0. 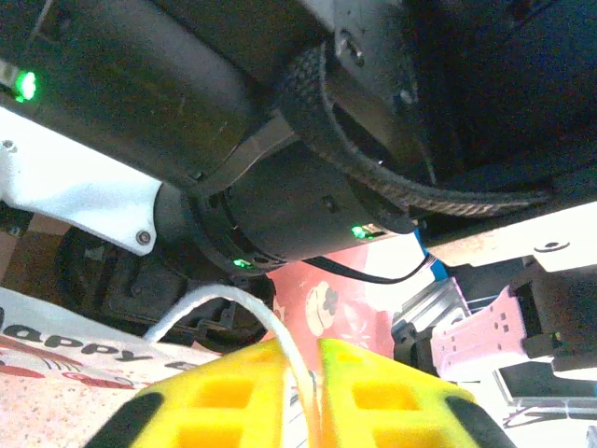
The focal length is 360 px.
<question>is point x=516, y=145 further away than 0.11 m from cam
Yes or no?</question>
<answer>no</answer>
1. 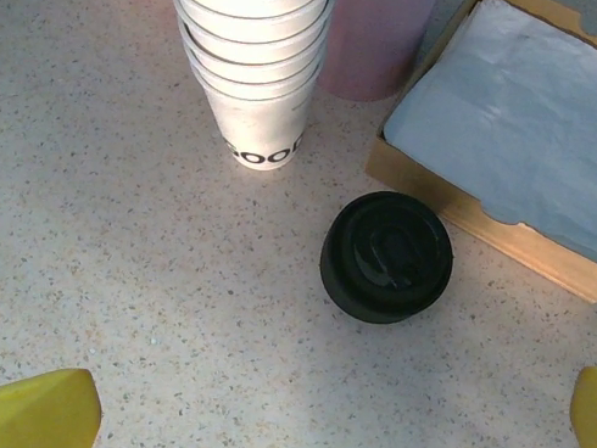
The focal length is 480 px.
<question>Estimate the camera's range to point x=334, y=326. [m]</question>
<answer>roughly 0.348 m</answer>
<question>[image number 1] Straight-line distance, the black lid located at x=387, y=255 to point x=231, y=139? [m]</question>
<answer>roughly 0.143 m</answer>
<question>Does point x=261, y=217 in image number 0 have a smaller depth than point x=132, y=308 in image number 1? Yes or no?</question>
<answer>yes</answer>
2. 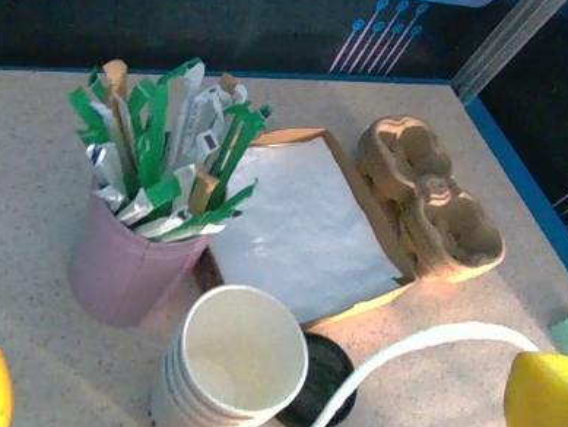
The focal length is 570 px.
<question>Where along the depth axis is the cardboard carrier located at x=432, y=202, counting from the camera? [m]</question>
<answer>roughly 0.677 m</answer>
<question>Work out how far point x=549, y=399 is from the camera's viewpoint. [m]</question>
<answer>roughly 0.085 m</answer>
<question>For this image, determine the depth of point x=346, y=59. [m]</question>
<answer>roughly 0.851 m</answer>
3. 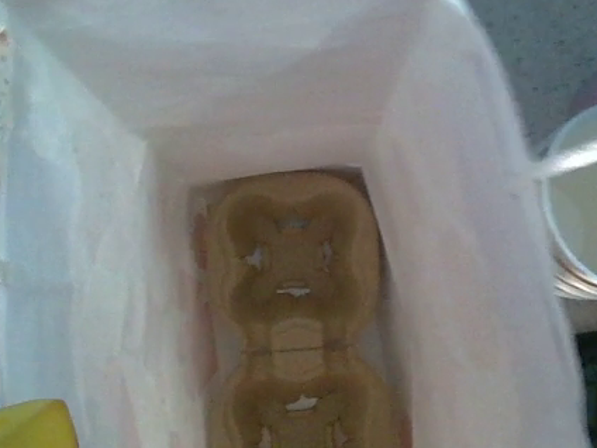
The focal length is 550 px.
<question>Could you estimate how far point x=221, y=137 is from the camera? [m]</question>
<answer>roughly 0.258 m</answer>
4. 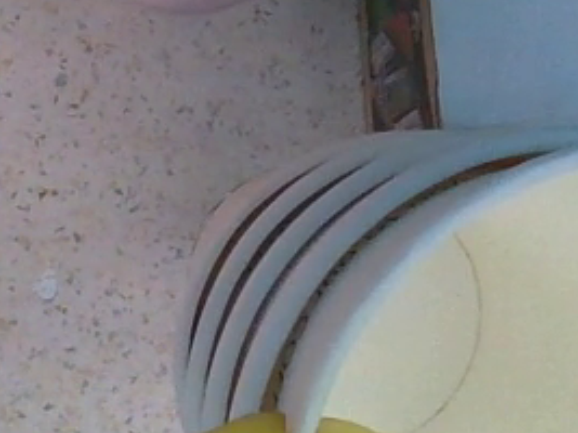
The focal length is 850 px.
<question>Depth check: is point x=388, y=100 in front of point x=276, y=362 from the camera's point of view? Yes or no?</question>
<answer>no</answer>
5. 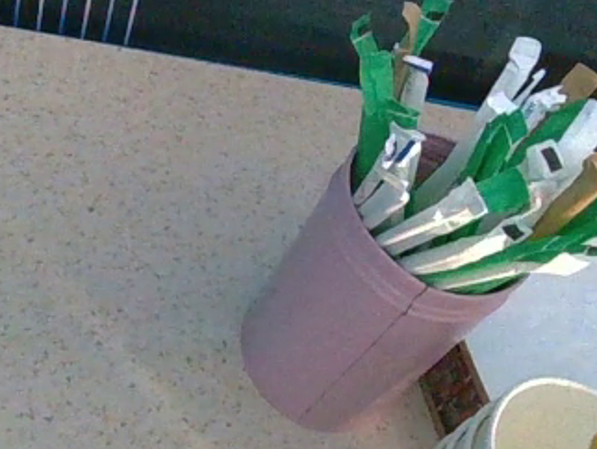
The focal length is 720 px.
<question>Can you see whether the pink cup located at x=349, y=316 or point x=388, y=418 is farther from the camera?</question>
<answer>point x=388, y=418</answer>
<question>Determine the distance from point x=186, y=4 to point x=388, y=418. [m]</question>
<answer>roughly 0.357 m</answer>
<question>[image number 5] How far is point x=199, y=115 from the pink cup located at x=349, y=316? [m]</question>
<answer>roughly 0.266 m</answer>
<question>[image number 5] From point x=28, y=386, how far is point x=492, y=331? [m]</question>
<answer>roughly 0.297 m</answer>
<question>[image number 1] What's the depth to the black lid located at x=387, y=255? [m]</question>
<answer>roughly 0.315 m</answer>
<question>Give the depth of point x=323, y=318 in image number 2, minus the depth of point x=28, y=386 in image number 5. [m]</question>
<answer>0.158 m</answer>
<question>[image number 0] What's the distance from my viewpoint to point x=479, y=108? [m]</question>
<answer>roughly 0.072 m</answer>
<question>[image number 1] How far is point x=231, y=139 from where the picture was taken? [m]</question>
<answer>roughly 0.356 m</answer>
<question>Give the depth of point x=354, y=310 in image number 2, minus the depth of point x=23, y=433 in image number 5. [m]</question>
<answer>0.221 m</answer>
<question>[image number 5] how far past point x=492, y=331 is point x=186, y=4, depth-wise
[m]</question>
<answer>roughly 0.088 m</answer>
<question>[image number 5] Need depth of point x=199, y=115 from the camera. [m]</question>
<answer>roughly 0.566 m</answer>
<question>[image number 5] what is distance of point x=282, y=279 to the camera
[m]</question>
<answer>roughly 0.402 m</answer>
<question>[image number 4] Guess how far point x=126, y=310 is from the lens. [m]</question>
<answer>roughly 0.300 m</answer>
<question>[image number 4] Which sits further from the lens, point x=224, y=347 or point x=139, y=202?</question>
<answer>point x=139, y=202</answer>
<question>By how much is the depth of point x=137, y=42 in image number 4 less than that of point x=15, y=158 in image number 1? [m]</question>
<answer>0.102 m</answer>
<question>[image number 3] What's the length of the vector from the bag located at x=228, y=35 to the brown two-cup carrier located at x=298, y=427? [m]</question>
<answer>roughly 0.265 m</answer>
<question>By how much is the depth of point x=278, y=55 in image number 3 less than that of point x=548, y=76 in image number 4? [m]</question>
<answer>0.134 m</answer>
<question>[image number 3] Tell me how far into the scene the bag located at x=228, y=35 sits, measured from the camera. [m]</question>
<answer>roughly 0.166 m</answer>
